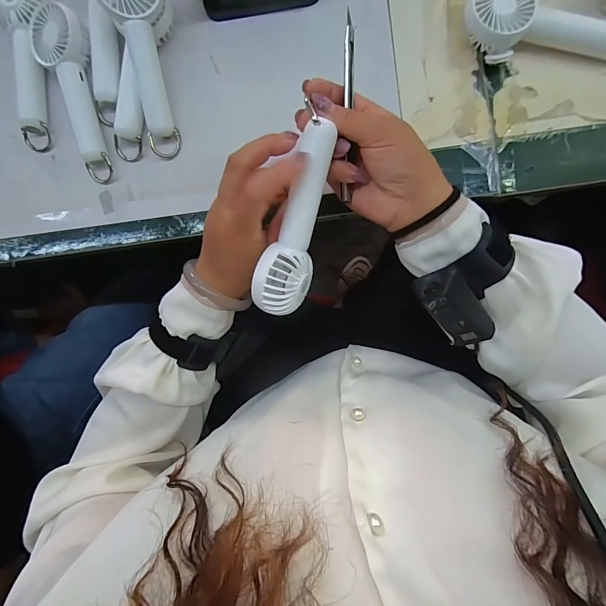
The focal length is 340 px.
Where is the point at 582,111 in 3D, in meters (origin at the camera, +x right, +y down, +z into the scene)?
(0.257, -0.178, 0.314)

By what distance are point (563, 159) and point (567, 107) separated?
0.155ft

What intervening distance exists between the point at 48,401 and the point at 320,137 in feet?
1.93

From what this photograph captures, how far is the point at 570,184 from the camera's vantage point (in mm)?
319

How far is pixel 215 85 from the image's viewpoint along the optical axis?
1.091 ft

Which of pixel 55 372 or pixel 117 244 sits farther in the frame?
pixel 55 372

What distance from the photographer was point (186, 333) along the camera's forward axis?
0.966 ft

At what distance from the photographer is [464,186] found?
0.33 m

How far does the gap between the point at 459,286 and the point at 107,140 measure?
1.180ft

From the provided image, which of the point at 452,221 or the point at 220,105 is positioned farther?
the point at 220,105

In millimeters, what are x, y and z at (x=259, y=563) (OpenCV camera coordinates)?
(-21, 120, 163)

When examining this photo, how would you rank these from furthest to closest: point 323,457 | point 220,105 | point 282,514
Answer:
1. point 220,105
2. point 323,457
3. point 282,514

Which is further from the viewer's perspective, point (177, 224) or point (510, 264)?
point (177, 224)

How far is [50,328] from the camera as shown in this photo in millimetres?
869

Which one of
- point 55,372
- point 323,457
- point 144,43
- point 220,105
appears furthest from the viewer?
point 55,372

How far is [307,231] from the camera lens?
10.23 inches

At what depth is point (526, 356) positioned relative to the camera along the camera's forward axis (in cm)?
26.9

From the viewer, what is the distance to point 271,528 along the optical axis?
18.0 centimetres

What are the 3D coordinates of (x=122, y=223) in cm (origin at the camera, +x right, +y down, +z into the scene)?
(-18.9, -8.4, 34.4)

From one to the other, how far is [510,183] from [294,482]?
31.8cm

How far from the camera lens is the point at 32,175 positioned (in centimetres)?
34.6

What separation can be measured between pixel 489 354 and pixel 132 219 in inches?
14.15

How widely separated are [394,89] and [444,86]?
4.6cm
